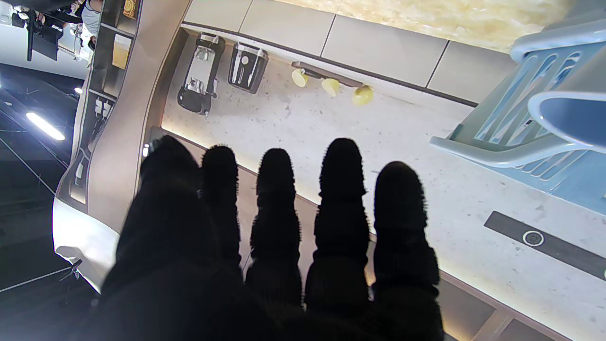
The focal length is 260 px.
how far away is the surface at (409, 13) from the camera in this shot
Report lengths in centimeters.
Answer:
~45 centimeters.
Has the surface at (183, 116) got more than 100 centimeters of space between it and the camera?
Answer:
No.
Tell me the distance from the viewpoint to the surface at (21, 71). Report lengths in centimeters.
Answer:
~327 centimeters.
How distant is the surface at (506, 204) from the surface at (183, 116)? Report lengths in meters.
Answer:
~0.82 meters.
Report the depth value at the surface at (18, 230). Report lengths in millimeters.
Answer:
~2617 millimeters.
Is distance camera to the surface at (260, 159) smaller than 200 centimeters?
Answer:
Yes.
